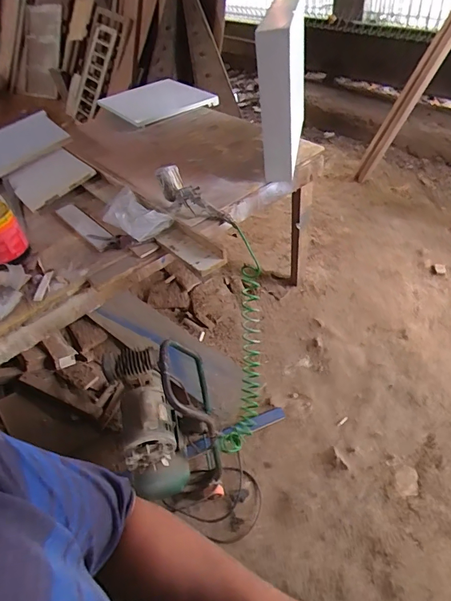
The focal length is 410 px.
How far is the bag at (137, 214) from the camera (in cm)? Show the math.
Edges: (114, 197), (164, 230)
Actual span: about 19.7 cm
Span in the image = sqrt((164 - 114)^2 + (230 - 197)^2) = 60 px
Distance = focal length * actual span / span in the image = 410 * 19.7 / 60 = 134.6 cm
